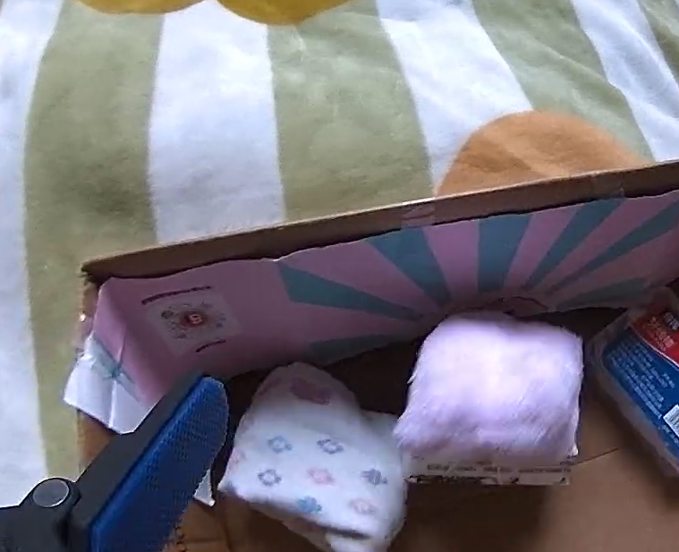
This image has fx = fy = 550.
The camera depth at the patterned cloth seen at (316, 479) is 18.9 centimetres.
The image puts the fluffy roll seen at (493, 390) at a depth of 17.6 centimetres.
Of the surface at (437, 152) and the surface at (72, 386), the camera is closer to the surface at (72, 386).
